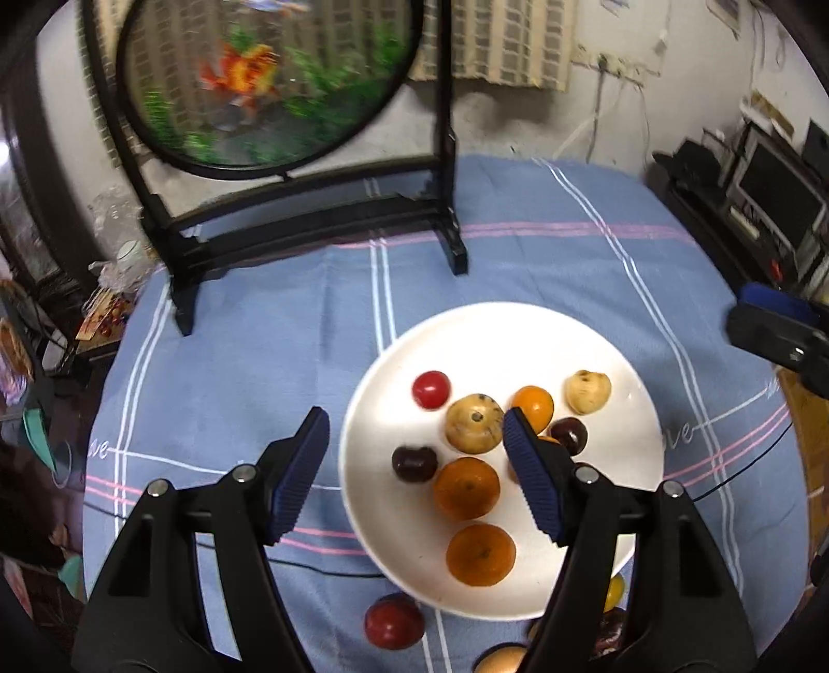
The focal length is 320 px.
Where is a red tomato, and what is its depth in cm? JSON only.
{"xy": [432, 390], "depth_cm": 23.4}
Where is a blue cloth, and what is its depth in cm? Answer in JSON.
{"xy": [258, 362], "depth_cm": 28.2}
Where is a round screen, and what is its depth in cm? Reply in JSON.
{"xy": [258, 82], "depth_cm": 19.5}
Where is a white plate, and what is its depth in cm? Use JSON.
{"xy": [497, 330], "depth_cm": 27.3}
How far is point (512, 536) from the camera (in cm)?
18.8
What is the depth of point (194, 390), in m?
0.264
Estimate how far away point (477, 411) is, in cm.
21.6
